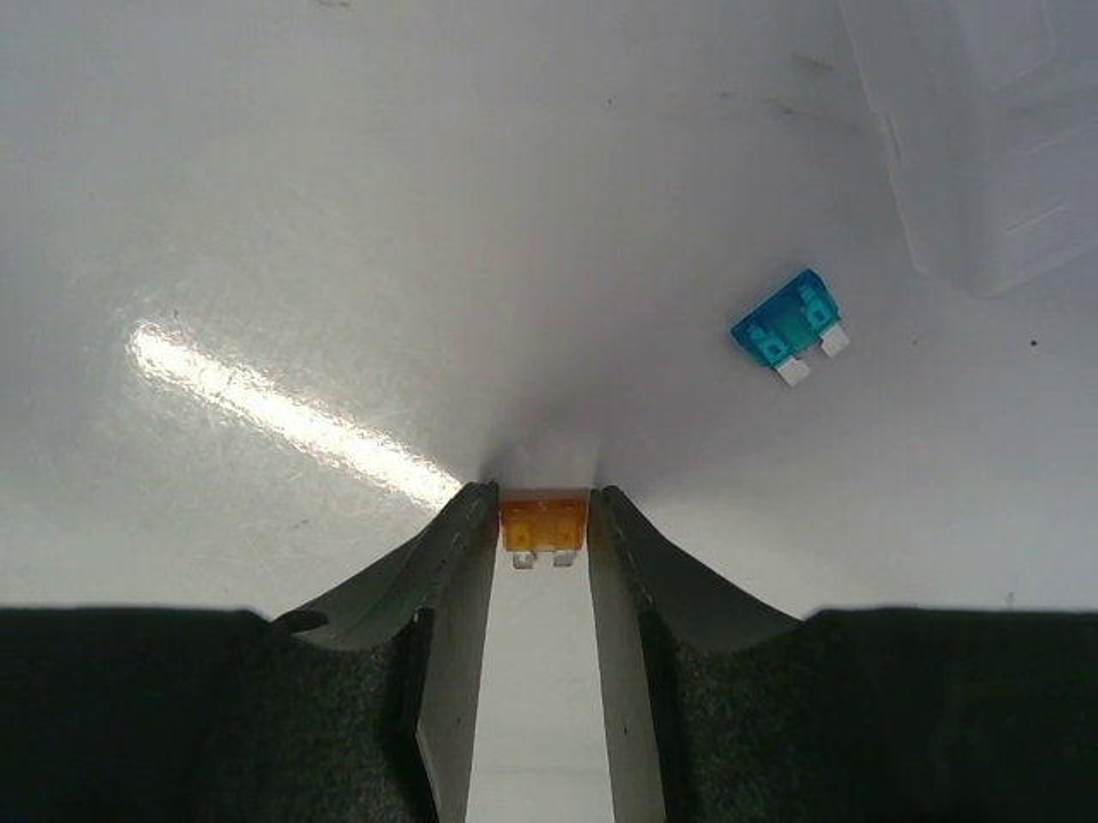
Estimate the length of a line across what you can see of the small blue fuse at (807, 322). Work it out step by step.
Actual span ≈ 1.8 cm
Endpoints: (759, 361), (834, 301)
Span in the image = √((834 - 759)² + (361 - 301)²) = 96 px
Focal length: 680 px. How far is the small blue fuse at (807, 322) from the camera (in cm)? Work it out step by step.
Depth = focal length × actual span / span in the image = 680 × 1.8 / 96 = 12.8 cm
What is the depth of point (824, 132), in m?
0.116
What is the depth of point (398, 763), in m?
0.062
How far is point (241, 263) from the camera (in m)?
0.124
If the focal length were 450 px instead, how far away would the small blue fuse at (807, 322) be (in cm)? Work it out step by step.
Depth = focal length × actual span / span in the image = 450 × 1.8 / 96 = 8.4 cm
